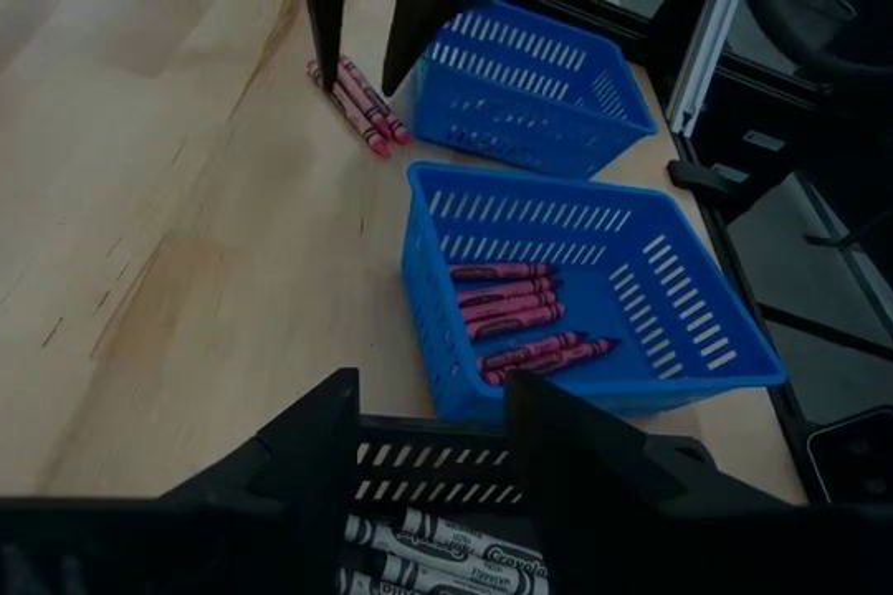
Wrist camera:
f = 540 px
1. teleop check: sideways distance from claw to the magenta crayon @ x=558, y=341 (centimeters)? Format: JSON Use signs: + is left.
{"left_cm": -7.4}
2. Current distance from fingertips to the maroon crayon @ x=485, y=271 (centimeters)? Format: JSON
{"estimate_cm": 17.8}
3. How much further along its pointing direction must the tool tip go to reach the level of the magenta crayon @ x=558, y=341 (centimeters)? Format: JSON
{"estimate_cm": 14.9}
